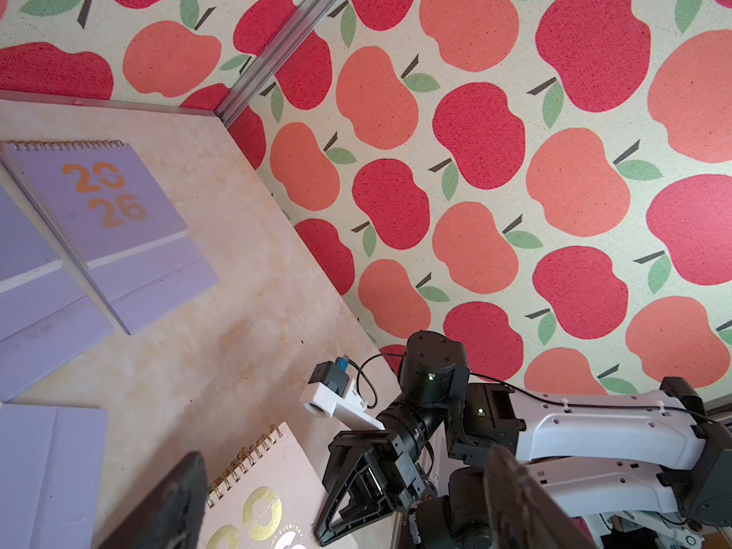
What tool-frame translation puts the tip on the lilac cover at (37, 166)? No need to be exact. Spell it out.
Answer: Twelve inches to the left / zero inches up / twelve inches forward
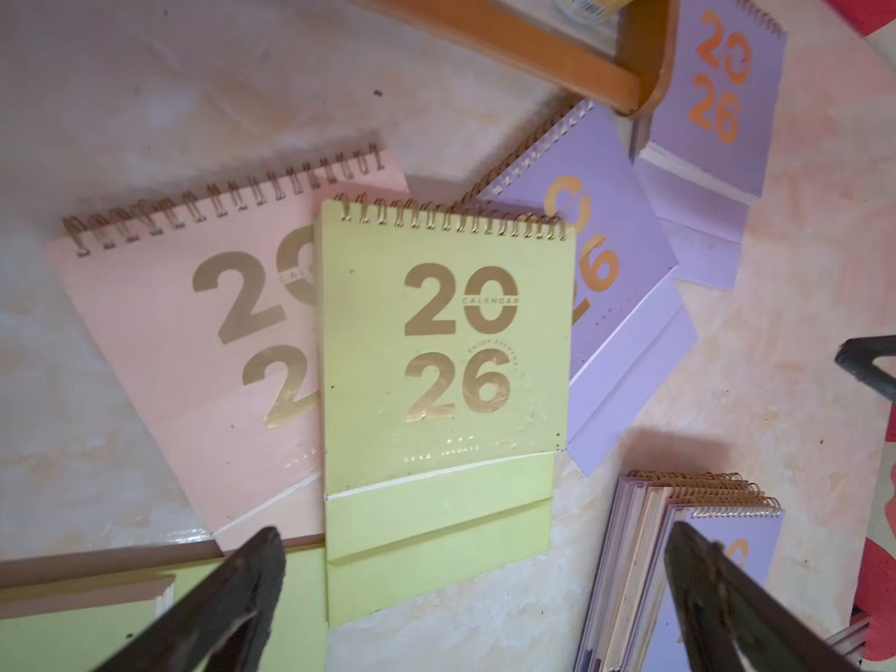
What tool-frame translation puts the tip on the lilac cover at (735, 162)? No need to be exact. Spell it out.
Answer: Nine inches to the right / two inches up / eleven inches forward
